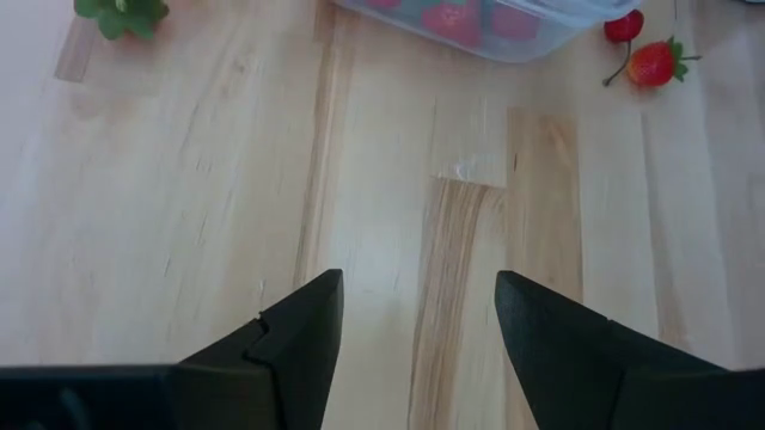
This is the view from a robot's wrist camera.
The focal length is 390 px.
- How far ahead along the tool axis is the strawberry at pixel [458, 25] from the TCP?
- ~12.2 cm
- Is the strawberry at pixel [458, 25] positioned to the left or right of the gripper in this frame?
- right
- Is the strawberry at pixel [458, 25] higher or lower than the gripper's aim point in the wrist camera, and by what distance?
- up 8.1 cm
